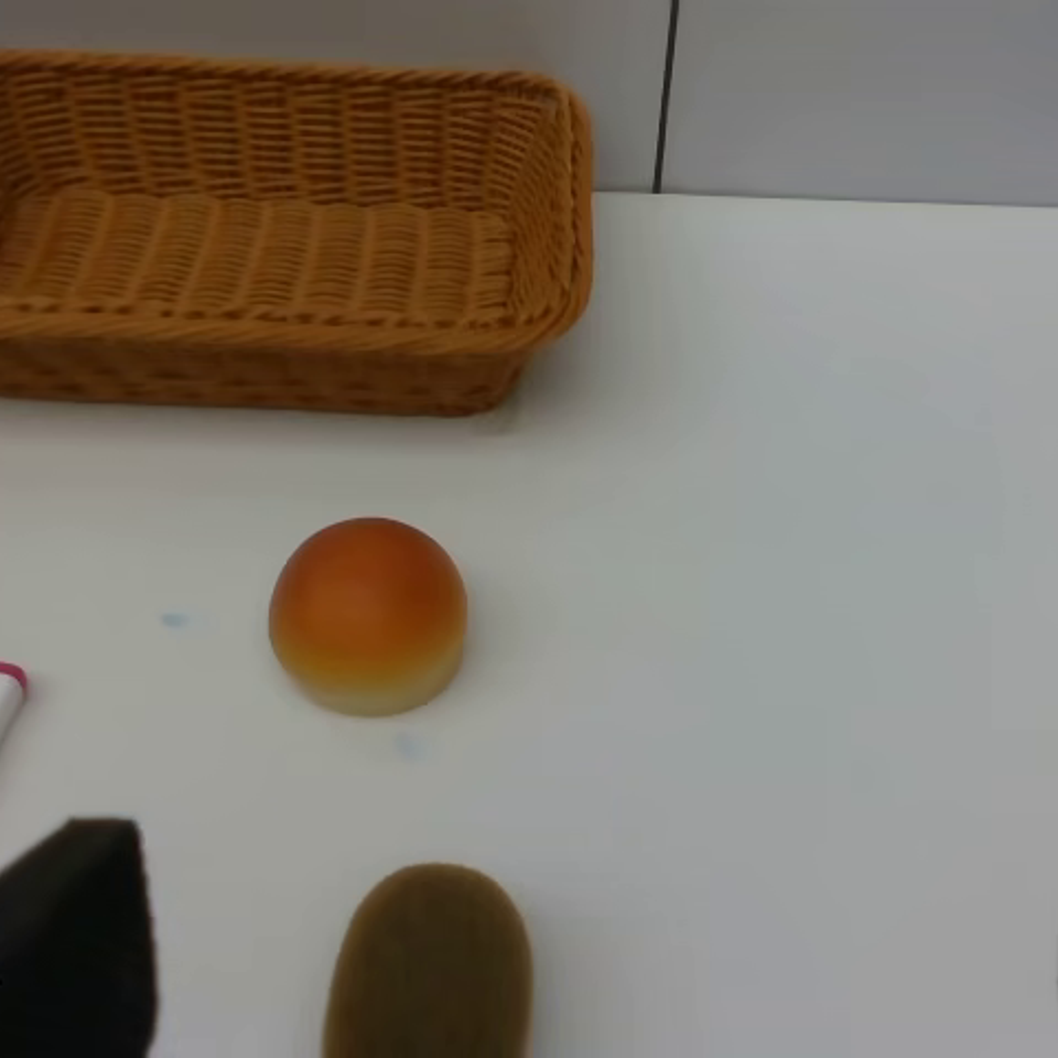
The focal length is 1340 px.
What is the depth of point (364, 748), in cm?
44.2
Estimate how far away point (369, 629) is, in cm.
42.6
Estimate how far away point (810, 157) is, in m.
0.643
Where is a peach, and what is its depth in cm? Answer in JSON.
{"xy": [366, 616], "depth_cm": 42.6}
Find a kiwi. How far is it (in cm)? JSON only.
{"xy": [428, 966], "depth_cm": 34.7}
